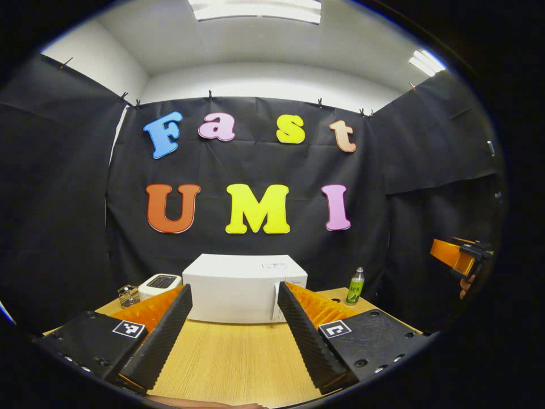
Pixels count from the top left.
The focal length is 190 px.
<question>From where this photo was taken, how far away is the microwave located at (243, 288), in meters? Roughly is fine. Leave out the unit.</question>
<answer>0.50</answer>
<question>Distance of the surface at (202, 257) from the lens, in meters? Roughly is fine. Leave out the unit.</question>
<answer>0.68</answer>
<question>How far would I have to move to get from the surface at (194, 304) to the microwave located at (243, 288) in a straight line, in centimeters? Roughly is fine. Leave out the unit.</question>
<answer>18</answer>
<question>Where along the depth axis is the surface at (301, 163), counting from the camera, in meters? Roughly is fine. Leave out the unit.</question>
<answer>1.05</answer>
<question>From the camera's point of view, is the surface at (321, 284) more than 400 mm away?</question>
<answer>Yes.</answer>
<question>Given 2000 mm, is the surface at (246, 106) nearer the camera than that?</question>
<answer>Yes.</answer>
